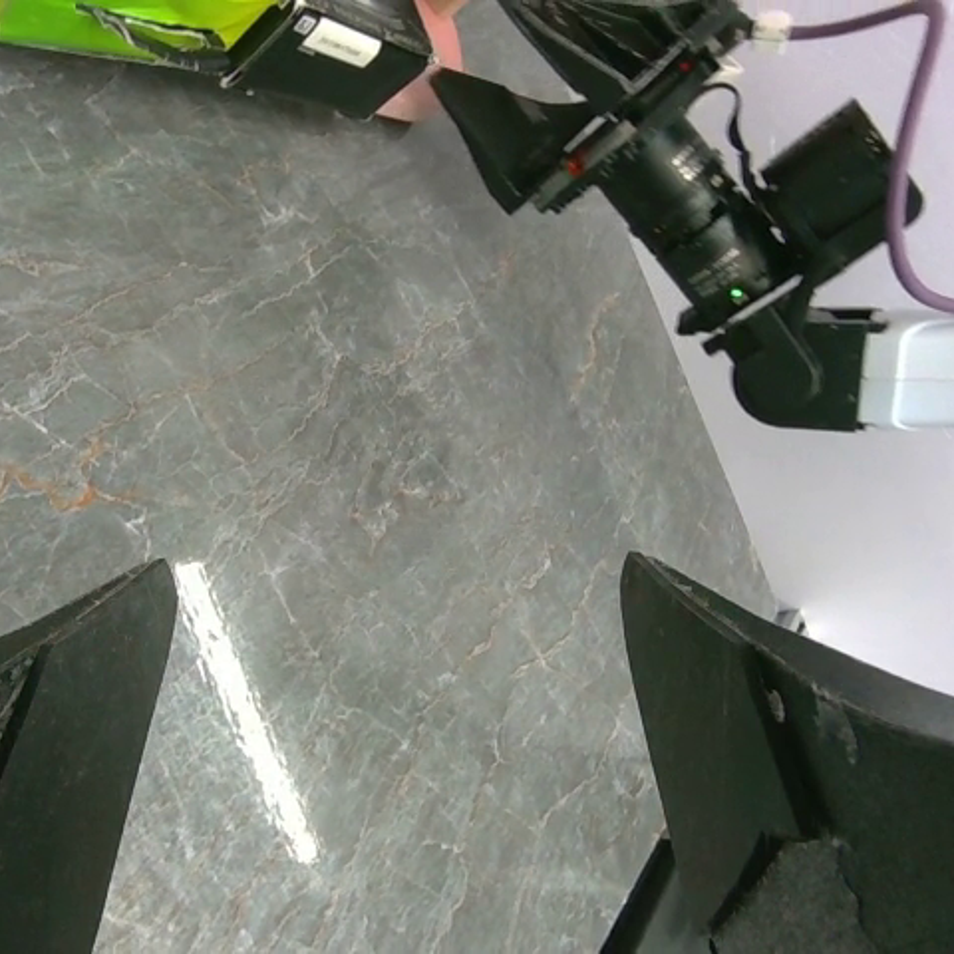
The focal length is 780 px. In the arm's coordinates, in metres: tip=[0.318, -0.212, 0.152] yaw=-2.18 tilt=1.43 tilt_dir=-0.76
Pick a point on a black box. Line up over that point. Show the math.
Black box: pixel (342, 54)
Where the gripper would land: (71, 694)
Offset right in the picture ≈ 0.031 m
Offset up in the picture ≈ 0.264 m
Picture right, in the arm's axes = (cos(yaw), sin(yaw)) = (cos(-2.18), sin(-2.18)) = (-0.572, -0.820)
Picture up, in the arm's axes = (-sin(yaw), cos(yaw)) = (0.820, -0.572)
Move = offset right × picture right + offset up × picture up = 0.031 × (-0.572, -0.820) + 0.264 × (0.820, -0.572) = (0.199, -0.176) m
Target = tip + move = (0.318, -0.212) + (0.199, -0.176) = (0.517, -0.388) m
Distance to move = √(0.199² + (-0.176)²) = 0.266 m
Lined up already (within 0.02 m)? 0.266 ≥ 0.02, so no
